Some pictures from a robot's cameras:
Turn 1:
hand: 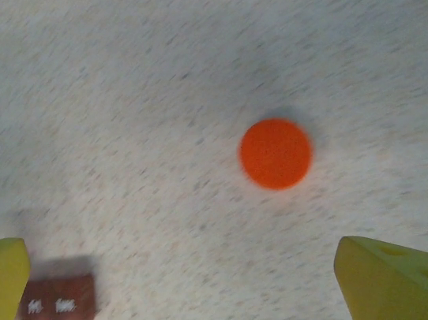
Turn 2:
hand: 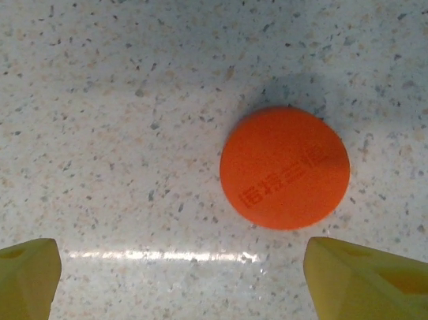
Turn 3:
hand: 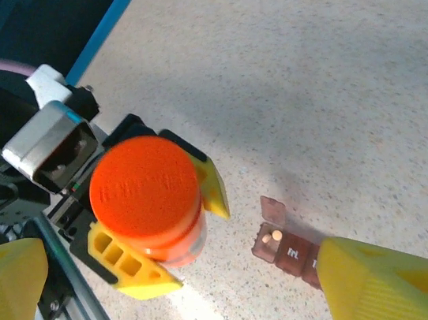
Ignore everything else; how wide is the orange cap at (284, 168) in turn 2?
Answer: 5.0 cm or so.
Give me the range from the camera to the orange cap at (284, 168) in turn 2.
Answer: The camera is 12.4 cm from the orange cap at (284, 168) in turn 2.
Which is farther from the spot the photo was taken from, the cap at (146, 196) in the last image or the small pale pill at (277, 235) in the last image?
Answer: The small pale pill is the more distant one.
